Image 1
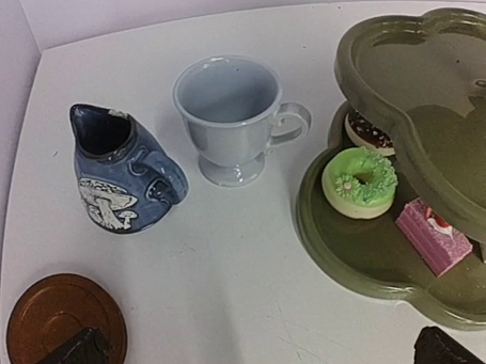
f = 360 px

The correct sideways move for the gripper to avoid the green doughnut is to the left.
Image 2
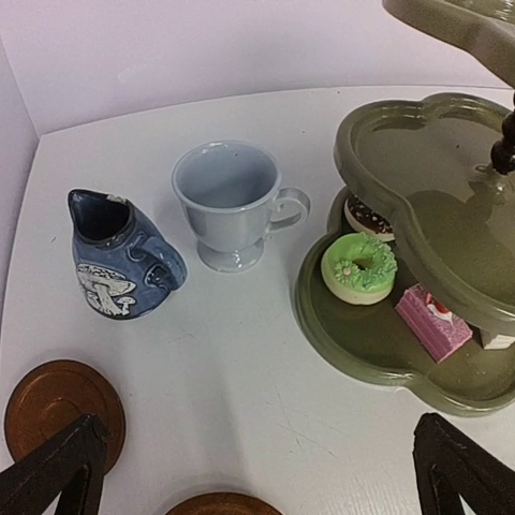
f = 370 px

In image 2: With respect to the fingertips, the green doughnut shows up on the right side of the frame.
